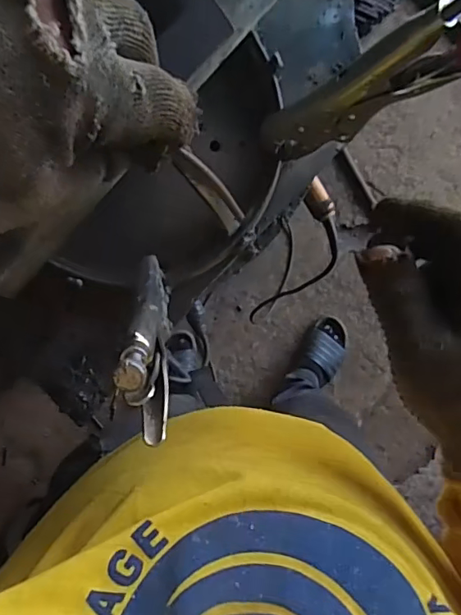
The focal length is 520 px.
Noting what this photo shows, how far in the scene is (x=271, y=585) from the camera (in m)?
0.21

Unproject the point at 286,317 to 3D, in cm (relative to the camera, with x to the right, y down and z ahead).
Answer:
(13.8, 2.6, 126.3)

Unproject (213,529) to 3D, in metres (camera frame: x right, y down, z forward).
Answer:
(-0.008, 0.100, 0.228)

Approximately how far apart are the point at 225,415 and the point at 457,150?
1.18 m

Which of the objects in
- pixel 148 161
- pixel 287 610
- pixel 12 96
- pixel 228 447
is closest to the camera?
pixel 12 96

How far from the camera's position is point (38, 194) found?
19.5cm

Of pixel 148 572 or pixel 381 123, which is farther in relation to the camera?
pixel 381 123

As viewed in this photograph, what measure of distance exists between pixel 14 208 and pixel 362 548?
0.20m

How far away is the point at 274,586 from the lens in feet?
0.69

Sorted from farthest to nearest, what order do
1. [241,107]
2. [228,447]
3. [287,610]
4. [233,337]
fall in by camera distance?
[233,337] > [241,107] > [228,447] > [287,610]

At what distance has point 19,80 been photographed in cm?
16.8

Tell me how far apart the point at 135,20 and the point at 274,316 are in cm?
108.1

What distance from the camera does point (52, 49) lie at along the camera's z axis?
166 millimetres

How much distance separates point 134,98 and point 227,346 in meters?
1.07

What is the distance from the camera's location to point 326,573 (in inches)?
8.66

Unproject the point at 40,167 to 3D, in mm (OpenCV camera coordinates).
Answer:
(-65, -47, 184)

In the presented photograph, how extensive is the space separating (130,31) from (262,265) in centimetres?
105.6

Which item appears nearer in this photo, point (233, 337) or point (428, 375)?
point (428, 375)

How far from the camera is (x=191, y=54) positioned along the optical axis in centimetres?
30.9

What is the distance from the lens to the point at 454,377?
0.816 feet

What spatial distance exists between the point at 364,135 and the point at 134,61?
1.17 metres

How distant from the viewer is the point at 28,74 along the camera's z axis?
16.8cm
